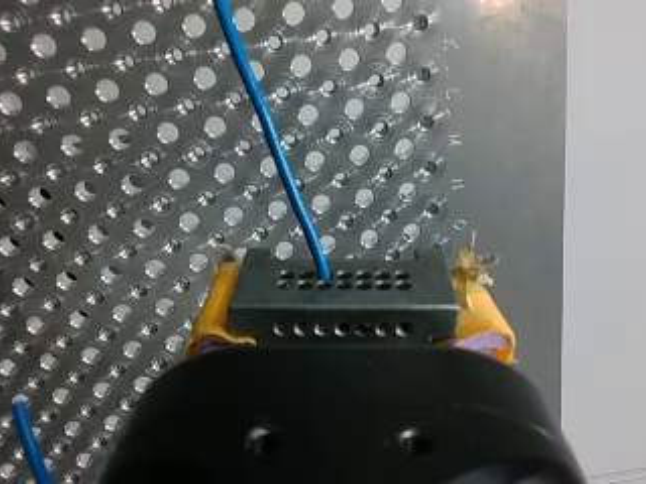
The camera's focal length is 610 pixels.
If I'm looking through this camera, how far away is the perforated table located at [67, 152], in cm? 29 cm.
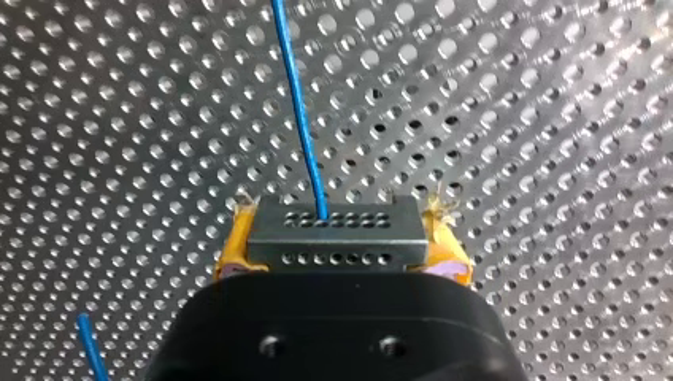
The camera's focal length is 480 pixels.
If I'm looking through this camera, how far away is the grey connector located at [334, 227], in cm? 11 cm.
